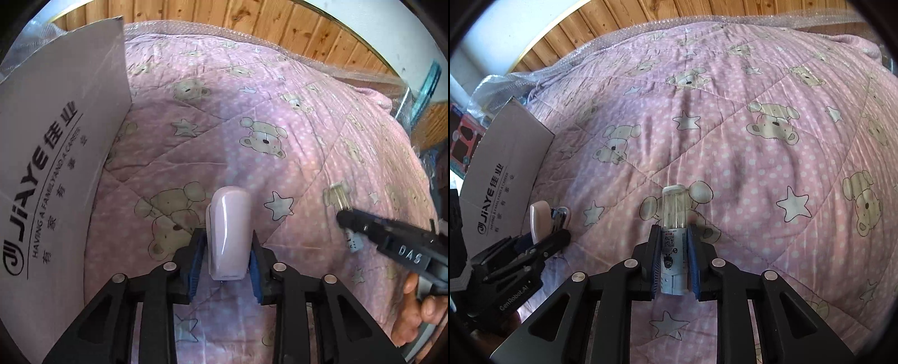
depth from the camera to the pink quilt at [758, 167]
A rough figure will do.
5 inches or so.
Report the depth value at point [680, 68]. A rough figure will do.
Roughly 9 inches.
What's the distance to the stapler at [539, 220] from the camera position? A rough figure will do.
The camera is 5 inches from the stapler at [539, 220].
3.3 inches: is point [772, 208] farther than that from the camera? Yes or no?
Yes.
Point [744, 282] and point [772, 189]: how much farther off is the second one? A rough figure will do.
Depth difference is 2 inches.
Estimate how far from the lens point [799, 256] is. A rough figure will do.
Somewhere near 4 inches.
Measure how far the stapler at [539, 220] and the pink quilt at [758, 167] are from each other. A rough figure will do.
Estimated: 8 inches.
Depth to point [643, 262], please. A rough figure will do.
It's about 3 inches away.
